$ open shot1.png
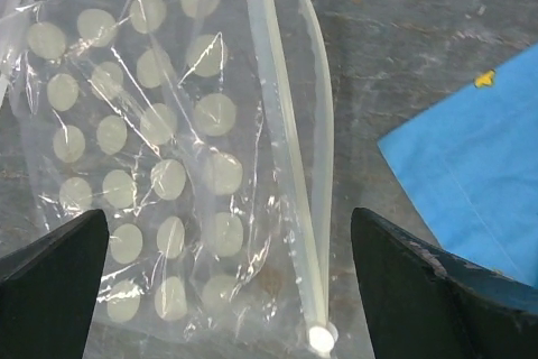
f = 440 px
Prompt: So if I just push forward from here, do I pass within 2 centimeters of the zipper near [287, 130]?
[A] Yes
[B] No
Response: B

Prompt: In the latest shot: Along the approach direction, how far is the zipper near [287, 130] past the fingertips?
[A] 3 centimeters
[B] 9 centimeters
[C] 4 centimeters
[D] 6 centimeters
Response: D

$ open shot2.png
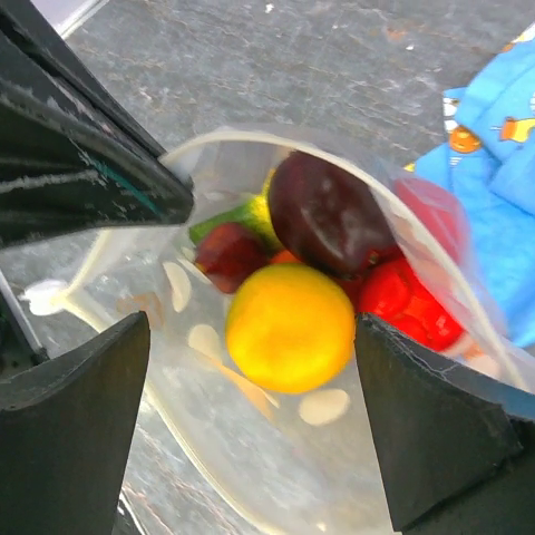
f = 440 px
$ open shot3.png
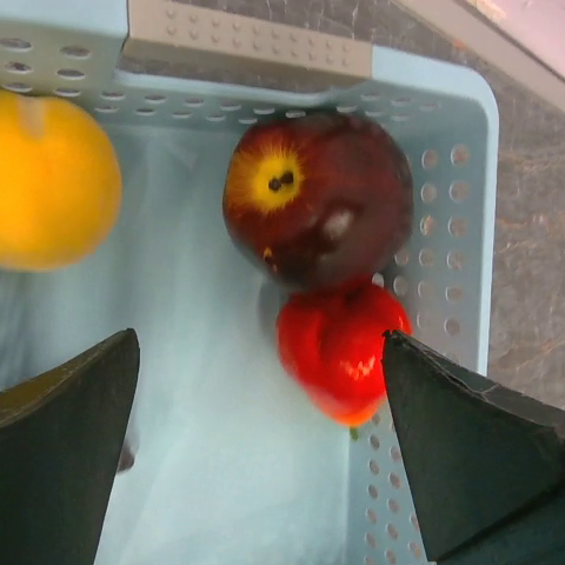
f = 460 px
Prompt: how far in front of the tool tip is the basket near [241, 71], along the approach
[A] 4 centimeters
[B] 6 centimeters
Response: B

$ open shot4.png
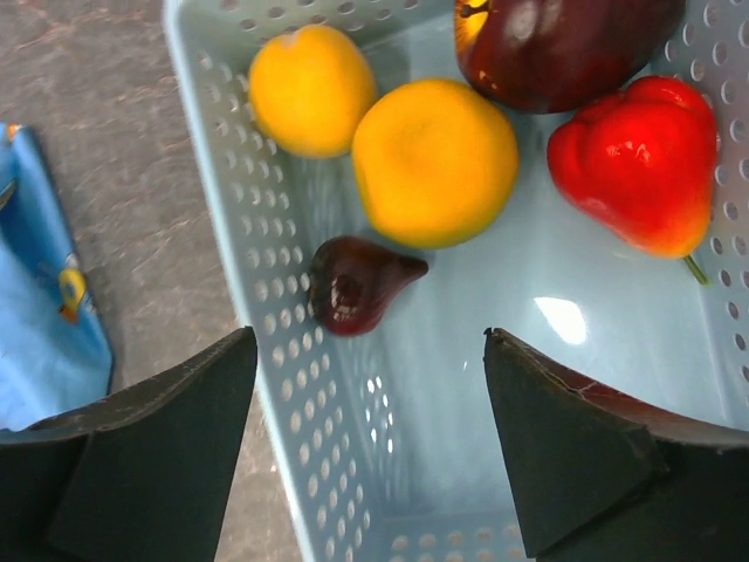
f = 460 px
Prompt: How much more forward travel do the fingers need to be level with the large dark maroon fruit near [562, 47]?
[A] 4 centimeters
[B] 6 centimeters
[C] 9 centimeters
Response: C

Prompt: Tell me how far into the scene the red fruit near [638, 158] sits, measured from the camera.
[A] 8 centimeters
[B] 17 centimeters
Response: B

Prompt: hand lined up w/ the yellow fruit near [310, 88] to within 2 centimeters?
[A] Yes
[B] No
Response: B

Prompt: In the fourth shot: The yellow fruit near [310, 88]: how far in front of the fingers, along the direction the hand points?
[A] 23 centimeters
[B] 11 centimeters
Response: B

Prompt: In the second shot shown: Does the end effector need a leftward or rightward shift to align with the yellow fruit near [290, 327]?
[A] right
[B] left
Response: A

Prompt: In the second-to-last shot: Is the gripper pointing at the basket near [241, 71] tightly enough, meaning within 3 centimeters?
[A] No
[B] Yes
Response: A

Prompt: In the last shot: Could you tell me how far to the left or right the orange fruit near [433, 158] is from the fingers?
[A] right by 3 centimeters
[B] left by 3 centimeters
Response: A

